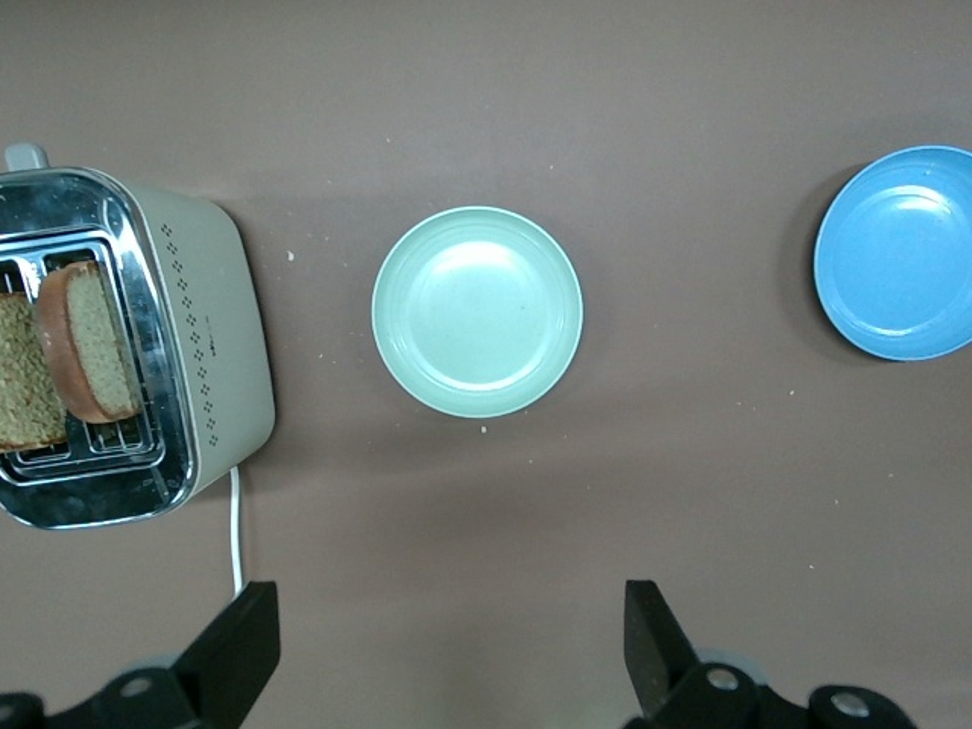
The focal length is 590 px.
Input: gripper to the slice at pixel <88, 360>: go left or go right?
A. right
B. left
Output: B
Input: Report the horizontal and vertical correction that brings the gripper in line with the toaster.
A. left 22 cm, up 13 cm
B. left 22 cm, down 13 cm
C. right 22 cm, down 13 cm
D. right 22 cm, up 13 cm
Output: A
Input: need the TCP aimed at the slice at pixel <88, 360>, camera frame up or down?
A. up
B. down
Output: A
